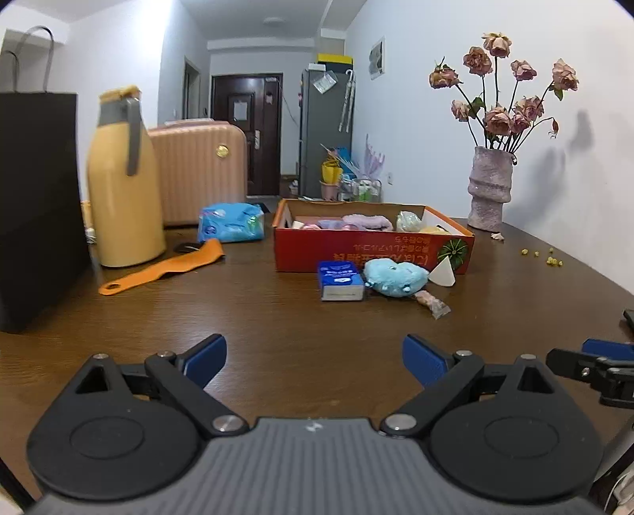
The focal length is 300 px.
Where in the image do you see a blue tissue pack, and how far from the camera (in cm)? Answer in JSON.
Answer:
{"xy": [341, 279], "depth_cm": 37.5}

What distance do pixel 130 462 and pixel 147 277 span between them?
0.432m

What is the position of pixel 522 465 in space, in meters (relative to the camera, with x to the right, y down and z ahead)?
(0.040, 0.039, 0.037)

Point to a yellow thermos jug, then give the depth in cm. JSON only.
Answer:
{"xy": [123, 182], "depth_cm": 38.8}

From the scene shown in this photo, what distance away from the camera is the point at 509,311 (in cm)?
35.0

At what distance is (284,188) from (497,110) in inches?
172.11

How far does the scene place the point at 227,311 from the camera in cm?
34.1

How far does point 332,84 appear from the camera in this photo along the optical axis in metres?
2.729

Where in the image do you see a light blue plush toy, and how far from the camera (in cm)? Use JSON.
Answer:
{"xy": [394, 277], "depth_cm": 37.2}

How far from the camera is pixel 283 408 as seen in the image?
8.50 inches

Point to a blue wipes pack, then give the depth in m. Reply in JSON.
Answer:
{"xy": [232, 222], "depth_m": 0.555}

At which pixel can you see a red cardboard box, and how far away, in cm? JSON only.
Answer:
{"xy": [373, 252], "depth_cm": 43.8}

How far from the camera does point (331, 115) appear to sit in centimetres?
287.5

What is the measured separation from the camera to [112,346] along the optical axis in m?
0.257

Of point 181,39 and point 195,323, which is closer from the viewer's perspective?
point 195,323

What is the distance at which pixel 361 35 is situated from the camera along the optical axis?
233.8 cm

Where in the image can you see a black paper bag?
[38, 206]

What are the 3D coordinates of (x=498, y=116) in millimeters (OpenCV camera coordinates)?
(408, -330, 507)

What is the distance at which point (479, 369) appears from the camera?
0.264ft

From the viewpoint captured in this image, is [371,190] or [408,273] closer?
[408,273]

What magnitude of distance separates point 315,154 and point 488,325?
2990mm

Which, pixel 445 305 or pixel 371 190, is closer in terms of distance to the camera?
pixel 445 305

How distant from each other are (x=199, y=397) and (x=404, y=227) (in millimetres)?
578
